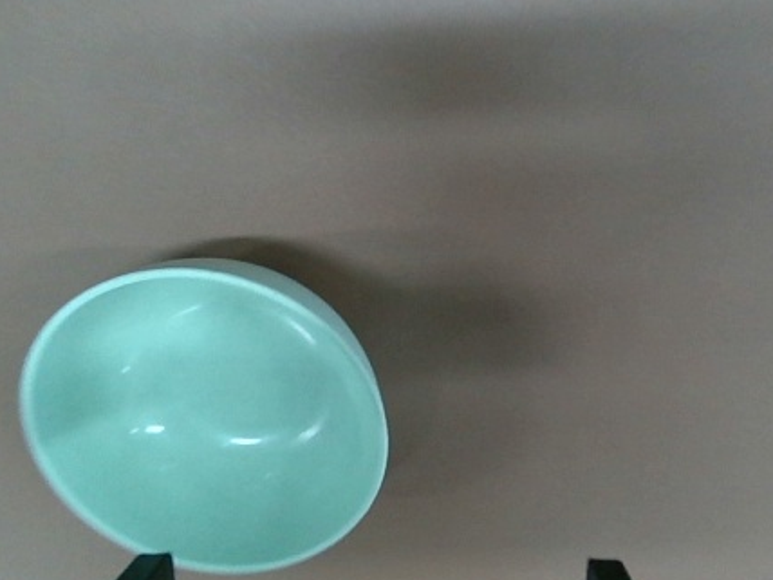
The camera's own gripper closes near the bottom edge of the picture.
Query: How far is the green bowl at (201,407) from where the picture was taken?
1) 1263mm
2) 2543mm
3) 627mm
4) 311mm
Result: 4
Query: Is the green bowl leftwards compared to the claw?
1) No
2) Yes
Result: 2
